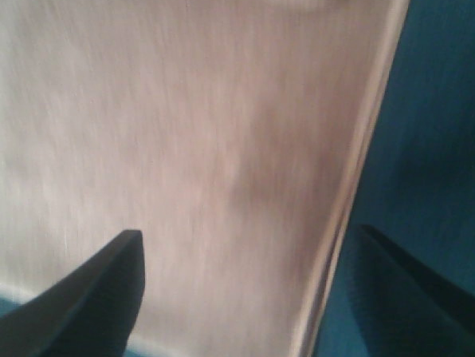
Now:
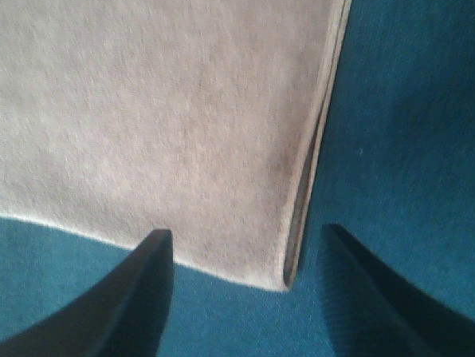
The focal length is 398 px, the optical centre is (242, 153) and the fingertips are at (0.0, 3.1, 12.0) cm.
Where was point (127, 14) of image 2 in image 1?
[144, 95]
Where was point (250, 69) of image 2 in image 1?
[268, 165]
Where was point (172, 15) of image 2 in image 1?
[191, 100]
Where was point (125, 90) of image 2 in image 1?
[134, 169]
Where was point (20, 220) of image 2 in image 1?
[9, 295]
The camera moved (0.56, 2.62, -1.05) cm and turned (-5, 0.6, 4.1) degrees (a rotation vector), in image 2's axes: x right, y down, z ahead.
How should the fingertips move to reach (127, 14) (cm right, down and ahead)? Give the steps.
Match in image 1: (144, 95)
Lens distortion: small
With the camera's turn undone = (144, 95) rotated by (5, -0.6, -4.1) degrees = (133, 66)
Disparity in y = 66 - 14 = 52 px
Pixels from centre = 66 - 153 = -87 px
Depth = (focal length * move down - pixels from centre * move ahead) / disparity = (398 * 2.62 - (-87) * (-1.05)) / 52 = (1042.76 - 91.35) / 52 = 951.41 / 52 = 18.3 cm
Right of the camera = (x - centre x) * depth / focal length = (127 - 242) * 18.3 / 398 = -5.3 cm
Down from the camera = (y - centre y) * depth / focal length = (14 - 153) * 18.3 / 398 = -6.4 cm
From the fingertips = (right, down, depth) - fingertips = (-5.3, -6.4, 18.3) - (0.0, 3.1, 12.0) = (-5.3, -9.5, 6.3) cm
Between the fingers? no
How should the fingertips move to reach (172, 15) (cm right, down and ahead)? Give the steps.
Match in image 1: (191, 100)
Lens distortion: small
With the camera's turn undone = (191, 100) rotated by (5, -0.6, -4.1) degrees = (181, 68)
Disparity in y = 68 - 15 = 53 px
Pixels from centre = 68 - 153 = -85 px
Depth = (focal length * move down - pixels from centre * move ahead) / disparity = (398 * 2.62 - (-85) * (-1.05)) / 53 = (1042.76 - 89.25) / 53 = 953.51 / 53 = 18.0 cm
Right of the camera = (x - centre x) * depth / focal length = (172 - 242) * 18.0 / 398 = -3.2 cm
Down from the camera = (y - centre y) * depth / focal length = (15 - 153) * 18.0 / 398 = -6.2 cm
From the fingertips = (right, down, depth) - fingertips = (-3.2, -6.2, 18.0) - (0.0, 3.1, 12.0) = (-3.2, -9.3, 6.0) cm
Between the fingers? no
